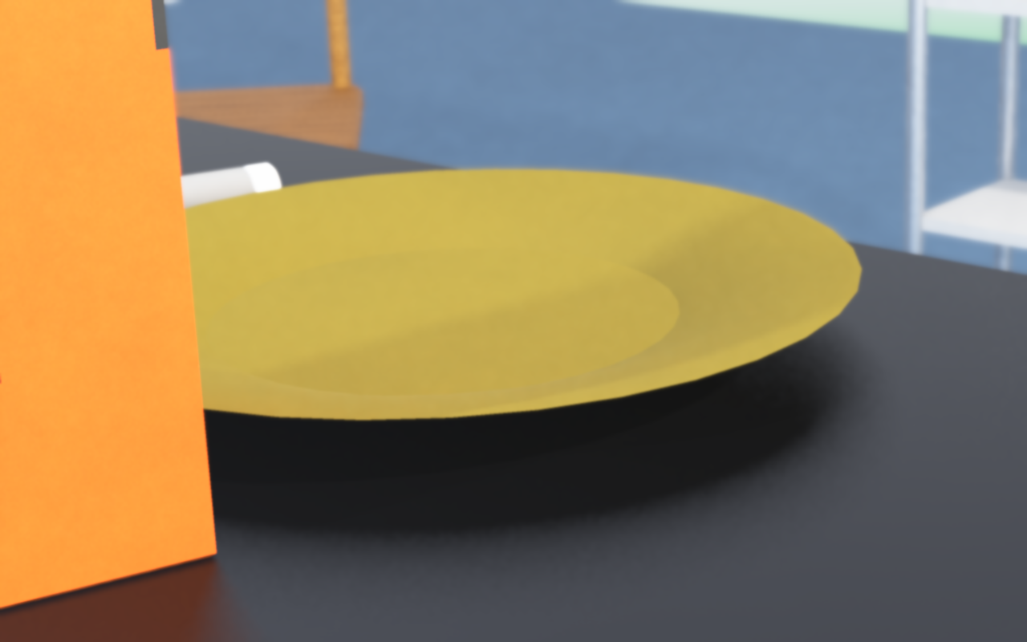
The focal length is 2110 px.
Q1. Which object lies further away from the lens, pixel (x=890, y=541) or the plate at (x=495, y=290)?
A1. plate at (x=495, y=290)

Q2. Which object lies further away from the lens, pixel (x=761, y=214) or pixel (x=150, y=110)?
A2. pixel (x=761, y=214)

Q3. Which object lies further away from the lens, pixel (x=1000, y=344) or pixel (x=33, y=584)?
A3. pixel (x=1000, y=344)

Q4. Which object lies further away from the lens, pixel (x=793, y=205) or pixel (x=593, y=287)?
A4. pixel (x=793, y=205)

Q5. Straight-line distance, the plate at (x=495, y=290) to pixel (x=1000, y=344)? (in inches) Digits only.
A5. 5.2

